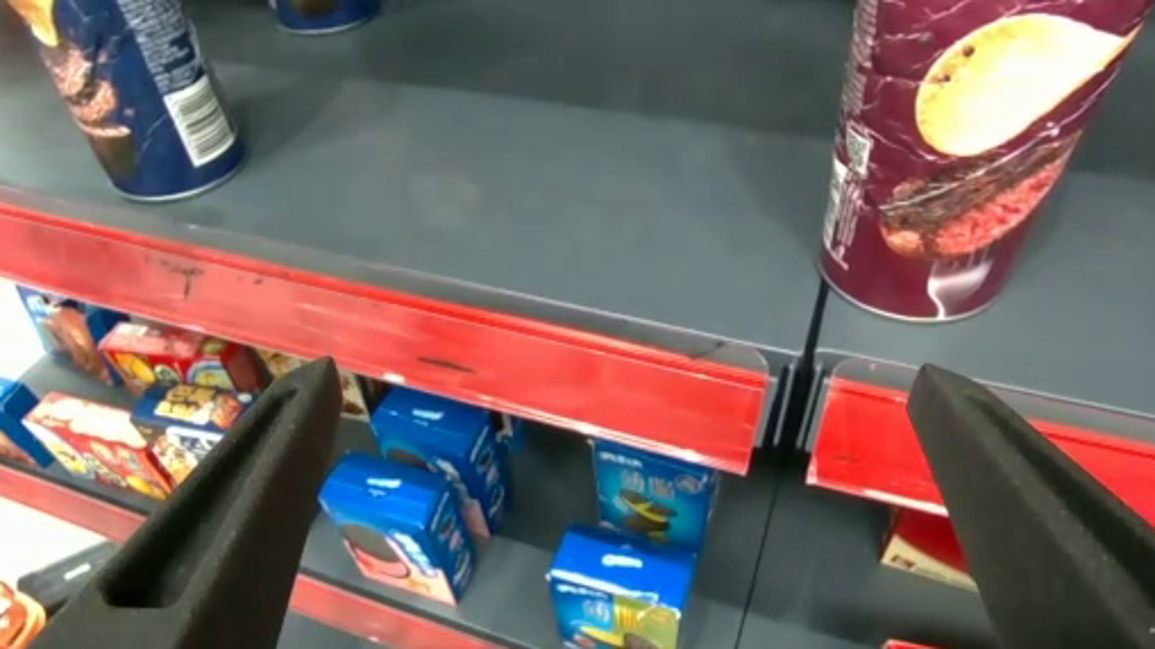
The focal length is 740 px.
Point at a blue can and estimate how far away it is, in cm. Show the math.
Location: (119, 44)
Edges: (74, 114), (197, 46)
Size in pixels = √((197 - 74)² + (114 - 46)²) = 141 px
True size ≈ 6.1 cm
Distance from the camera = focal length · true size / size in pixels = 740 · 6.1 / 141 = 32.0 cm
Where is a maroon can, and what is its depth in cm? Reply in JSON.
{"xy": [981, 76], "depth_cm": 19.6}
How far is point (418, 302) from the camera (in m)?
0.299
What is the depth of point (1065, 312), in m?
0.257
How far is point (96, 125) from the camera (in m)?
0.325
